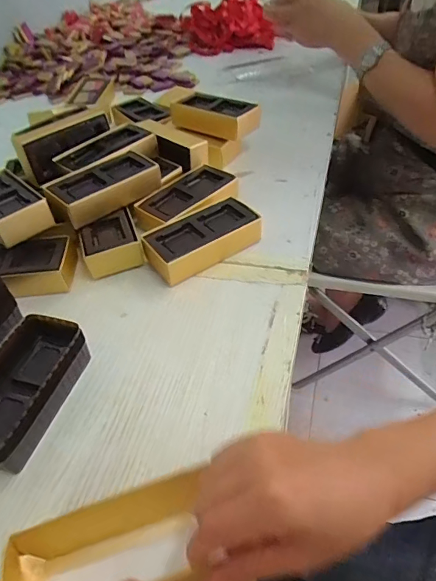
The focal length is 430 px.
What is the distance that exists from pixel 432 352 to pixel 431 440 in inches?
40.50

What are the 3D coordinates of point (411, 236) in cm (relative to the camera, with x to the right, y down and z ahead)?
(33.7, -9.4, 75.7)

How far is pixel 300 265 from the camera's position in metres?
0.440

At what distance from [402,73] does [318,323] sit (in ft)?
2.420

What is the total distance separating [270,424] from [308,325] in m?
0.959

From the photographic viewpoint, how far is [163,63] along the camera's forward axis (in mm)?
890

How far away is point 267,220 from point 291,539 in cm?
32.9

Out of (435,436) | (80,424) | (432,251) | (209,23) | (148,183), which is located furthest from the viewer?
(209,23)

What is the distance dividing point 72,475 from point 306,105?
694mm

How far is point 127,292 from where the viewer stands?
1.418 ft

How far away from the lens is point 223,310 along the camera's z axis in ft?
1.334

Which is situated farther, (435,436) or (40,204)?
(40,204)

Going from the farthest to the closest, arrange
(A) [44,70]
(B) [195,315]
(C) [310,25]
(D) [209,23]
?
(D) [209,23] → (A) [44,70] → (C) [310,25] → (B) [195,315]

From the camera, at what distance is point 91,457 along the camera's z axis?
321 mm

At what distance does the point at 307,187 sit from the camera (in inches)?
21.19

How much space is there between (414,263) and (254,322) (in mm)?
504

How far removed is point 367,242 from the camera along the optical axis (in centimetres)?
77.6

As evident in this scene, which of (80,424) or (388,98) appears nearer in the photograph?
(80,424)

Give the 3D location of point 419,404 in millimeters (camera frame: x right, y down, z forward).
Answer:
(520, 292, 1118)

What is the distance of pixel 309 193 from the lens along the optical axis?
1.746ft

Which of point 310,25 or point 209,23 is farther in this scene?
point 209,23

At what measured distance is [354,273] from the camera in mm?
822

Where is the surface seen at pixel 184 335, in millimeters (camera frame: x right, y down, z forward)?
(-29, 40, 386)
